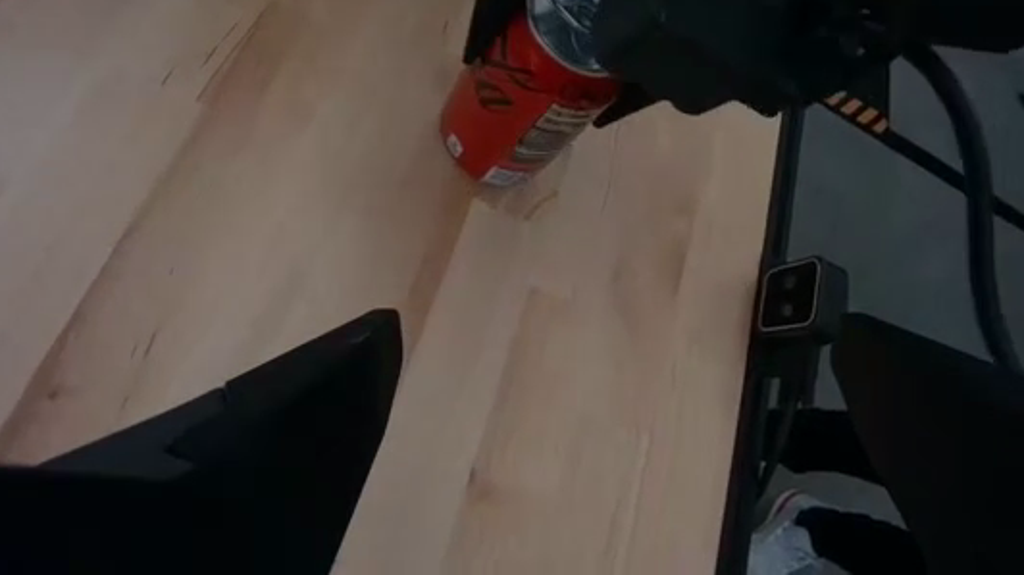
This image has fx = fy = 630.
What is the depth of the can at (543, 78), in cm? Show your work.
Physical size ≈ 5.2 cm
Endpoints: (495, 43), (596, 117)
Size in the image = sqrt((596 - 495)^2 + (117 - 43)^2) = 125 px
Distance from the camera = focal length * physical size / size in the image = 630 * 5.2 / 125 = 26.2 cm
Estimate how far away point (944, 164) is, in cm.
200.7
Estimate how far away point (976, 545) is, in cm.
7.5
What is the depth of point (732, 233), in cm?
41.8
